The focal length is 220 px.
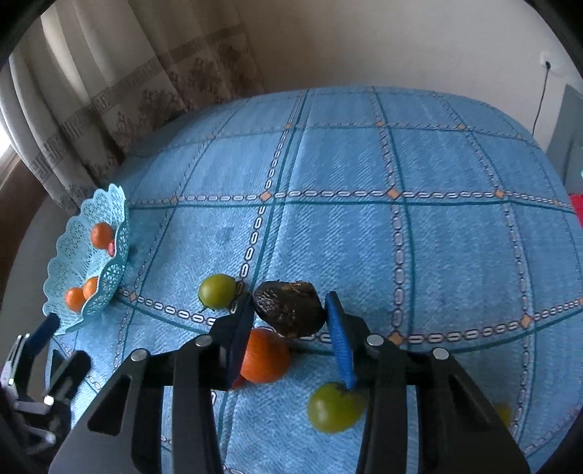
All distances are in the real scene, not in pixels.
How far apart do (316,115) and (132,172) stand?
33.9 centimetres

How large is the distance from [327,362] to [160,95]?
65.4cm

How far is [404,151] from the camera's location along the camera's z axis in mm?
216

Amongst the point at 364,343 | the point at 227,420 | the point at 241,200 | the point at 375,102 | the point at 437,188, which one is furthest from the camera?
the point at 375,102

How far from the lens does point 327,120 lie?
11.02 inches

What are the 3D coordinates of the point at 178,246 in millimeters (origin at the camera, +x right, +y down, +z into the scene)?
(-117, 6, 218)

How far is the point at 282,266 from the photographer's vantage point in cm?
18.3

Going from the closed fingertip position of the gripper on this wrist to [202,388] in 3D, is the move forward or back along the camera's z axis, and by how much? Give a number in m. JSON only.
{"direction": "back", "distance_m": 0.074}

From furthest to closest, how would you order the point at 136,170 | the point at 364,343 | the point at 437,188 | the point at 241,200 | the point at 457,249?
the point at 136,170, the point at 241,200, the point at 437,188, the point at 457,249, the point at 364,343

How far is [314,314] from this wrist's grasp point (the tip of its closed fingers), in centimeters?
2.3

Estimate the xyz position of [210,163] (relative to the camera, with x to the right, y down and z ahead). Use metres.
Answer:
(-0.105, -0.104, 0.277)

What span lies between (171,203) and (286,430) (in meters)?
0.274

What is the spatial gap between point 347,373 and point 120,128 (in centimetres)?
55.5

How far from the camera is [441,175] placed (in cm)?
18.8

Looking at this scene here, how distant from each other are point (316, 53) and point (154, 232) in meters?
0.972

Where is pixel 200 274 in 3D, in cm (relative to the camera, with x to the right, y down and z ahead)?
(-8.3, 3.1, 19.8)

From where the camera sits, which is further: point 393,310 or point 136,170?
point 136,170

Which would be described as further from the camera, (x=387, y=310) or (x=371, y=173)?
(x=371, y=173)

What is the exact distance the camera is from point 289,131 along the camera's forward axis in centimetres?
28.1

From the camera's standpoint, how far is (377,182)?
20.3cm

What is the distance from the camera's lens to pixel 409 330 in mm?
134

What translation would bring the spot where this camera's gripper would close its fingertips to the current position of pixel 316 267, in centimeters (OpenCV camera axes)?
(2.1, -1.6, 4.8)

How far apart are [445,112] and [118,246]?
0.465 meters

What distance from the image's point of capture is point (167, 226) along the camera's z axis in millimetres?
238

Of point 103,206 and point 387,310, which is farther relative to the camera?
point 103,206

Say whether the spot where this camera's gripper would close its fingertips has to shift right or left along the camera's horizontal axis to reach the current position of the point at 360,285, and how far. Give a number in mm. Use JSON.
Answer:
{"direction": "right", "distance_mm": 52}

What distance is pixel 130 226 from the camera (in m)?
0.257
